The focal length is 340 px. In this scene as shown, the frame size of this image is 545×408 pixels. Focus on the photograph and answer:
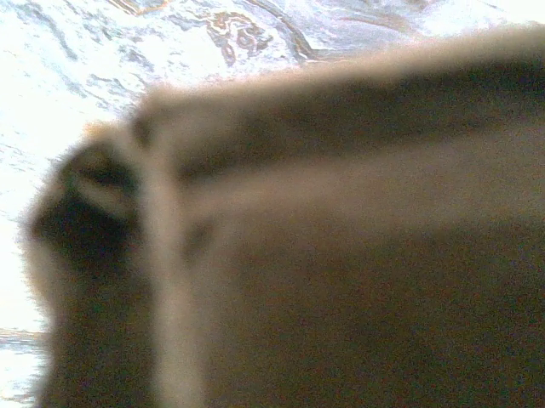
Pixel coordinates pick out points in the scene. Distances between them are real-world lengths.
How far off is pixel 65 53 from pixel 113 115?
0.053 metres

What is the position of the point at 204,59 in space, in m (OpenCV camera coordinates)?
(-0.057, -0.115, 0.264)

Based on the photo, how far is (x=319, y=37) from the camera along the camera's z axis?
302 millimetres

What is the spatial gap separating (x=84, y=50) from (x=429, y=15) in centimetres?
33.4

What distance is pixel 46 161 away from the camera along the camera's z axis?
0.218 metres

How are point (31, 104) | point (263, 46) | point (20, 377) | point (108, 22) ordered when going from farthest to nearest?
point (263, 46) → point (108, 22) → point (31, 104) → point (20, 377)

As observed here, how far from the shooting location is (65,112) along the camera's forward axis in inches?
8.89

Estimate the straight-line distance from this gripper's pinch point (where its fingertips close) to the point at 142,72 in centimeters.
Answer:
22.7

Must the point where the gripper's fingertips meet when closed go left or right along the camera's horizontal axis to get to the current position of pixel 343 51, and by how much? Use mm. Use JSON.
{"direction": "right", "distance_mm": 61}

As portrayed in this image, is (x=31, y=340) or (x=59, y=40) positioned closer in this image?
(x=31, y=340)

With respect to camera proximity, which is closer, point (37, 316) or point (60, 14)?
point (37, 316)

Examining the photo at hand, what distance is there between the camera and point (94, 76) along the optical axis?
0.235 meters

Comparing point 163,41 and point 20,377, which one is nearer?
point 20,377

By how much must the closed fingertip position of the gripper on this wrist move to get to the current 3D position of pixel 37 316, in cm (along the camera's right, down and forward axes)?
(-14.8, 3.4, 11.0)

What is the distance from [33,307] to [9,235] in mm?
47

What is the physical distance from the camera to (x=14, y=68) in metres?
0.220

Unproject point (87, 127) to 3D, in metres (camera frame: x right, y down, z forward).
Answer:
(-0.131, -0.053, 0.228)

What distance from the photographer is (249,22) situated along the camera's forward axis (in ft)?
0.925

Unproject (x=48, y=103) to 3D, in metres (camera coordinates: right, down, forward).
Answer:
(-0.154, -0.069, 0.223)

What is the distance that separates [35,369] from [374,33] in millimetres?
379

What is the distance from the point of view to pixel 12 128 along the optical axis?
0.703 feet

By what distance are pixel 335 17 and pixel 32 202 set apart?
291mm

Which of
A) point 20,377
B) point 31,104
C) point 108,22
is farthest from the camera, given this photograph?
point 108,22

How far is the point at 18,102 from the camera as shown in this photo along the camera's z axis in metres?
0.218

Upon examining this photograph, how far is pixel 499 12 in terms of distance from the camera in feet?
1.278

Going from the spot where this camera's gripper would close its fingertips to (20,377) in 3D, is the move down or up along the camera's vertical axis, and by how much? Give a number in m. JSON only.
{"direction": "down", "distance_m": 0.068}
